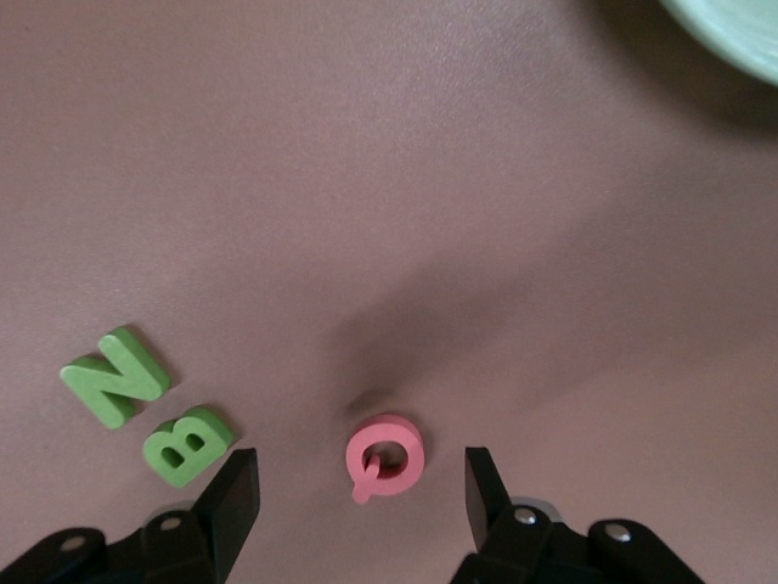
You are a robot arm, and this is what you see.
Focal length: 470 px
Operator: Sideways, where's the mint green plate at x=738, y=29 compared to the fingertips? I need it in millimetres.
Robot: right by 121
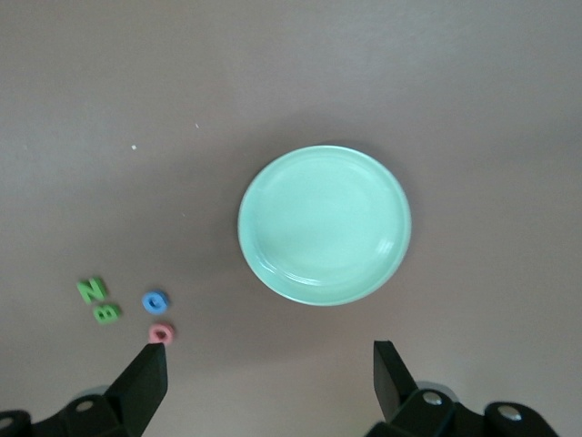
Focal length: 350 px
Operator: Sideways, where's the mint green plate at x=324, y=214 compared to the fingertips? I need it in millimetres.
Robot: right by 51
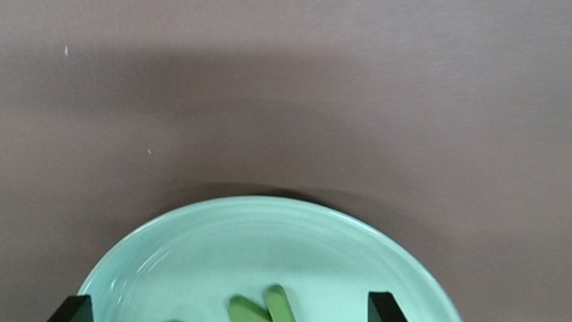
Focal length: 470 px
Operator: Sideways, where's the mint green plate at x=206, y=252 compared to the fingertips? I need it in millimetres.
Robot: left by 16
